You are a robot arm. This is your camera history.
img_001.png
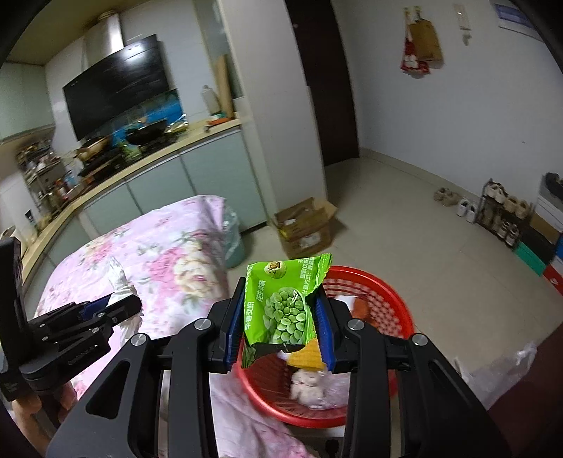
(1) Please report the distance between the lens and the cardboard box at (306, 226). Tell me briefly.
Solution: Maybe 112.0 cm.
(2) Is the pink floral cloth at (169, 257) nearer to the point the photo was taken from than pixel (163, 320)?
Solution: No
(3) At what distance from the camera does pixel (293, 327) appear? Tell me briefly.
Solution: Close to 9.2 cm.
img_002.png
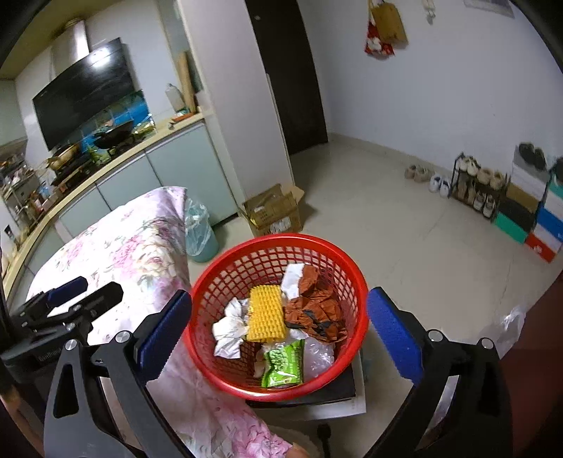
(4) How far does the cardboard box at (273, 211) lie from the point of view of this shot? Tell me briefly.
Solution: 112.0 cm or so.
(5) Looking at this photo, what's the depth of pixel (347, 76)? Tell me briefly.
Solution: Somewhere near 156.6 cm.
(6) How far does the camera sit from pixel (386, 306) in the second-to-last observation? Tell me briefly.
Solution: Around 23.7 cm.
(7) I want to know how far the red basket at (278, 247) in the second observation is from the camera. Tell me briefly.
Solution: Somewhere near 29.4 cm.
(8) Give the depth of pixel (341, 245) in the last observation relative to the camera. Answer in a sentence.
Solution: Pixel (341, 245) in the last observation sits about 113.2 cm away.
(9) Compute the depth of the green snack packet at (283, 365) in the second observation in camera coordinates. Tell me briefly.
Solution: Maybe 21.1 cm.
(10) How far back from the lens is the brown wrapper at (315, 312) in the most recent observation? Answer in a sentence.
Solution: The depth is 22.7 cm.
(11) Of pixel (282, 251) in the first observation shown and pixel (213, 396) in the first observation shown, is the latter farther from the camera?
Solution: No
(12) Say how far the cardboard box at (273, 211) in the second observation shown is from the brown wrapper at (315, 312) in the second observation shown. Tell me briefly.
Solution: ~91.6 cm
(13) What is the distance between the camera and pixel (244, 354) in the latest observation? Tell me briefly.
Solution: Somewhere near 28.7 cm.
